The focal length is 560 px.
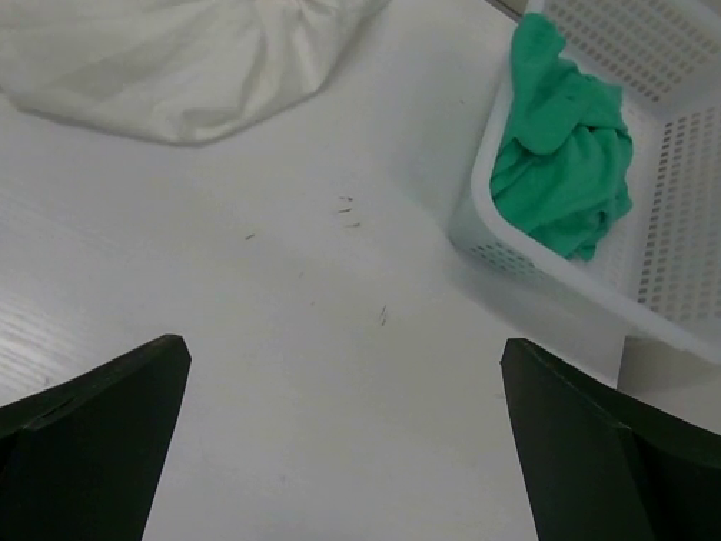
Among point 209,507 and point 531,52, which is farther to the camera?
point 531,52

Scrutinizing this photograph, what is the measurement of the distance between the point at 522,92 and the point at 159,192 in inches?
10.56

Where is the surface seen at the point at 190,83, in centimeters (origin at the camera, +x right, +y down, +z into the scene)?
(-12.8, -14.1, 42.5)

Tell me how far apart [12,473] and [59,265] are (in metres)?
0.317

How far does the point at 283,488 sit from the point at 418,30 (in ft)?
1.372

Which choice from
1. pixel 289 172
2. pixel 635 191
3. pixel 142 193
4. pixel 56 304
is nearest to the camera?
pixel 56 304

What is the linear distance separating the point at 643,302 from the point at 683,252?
0.058 meters

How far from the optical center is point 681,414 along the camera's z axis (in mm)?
463

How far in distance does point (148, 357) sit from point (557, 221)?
372 mm

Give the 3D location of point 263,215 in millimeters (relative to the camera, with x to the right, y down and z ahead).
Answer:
(-72, -41, 421)

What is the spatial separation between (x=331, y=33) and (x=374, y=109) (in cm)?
7.0

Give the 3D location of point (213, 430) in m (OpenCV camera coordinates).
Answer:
(-0.096, 0.104, 0.366)

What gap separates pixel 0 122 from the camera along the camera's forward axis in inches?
14.54

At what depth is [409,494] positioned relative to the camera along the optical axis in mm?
403

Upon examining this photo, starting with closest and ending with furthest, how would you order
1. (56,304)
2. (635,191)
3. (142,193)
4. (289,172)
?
1. (56,304)
2. (142,193)
3. (289,172)
4. (635,191)

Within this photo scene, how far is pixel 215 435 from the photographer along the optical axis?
14.38 inches

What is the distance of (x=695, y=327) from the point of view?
1.504 feet

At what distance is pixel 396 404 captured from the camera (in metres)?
0.419

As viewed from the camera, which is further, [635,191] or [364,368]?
[635,191]

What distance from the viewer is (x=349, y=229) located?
1.460 ft

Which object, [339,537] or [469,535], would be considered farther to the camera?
[469,535]

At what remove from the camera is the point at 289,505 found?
37.1 centimetres

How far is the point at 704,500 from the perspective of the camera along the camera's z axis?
0.200ft
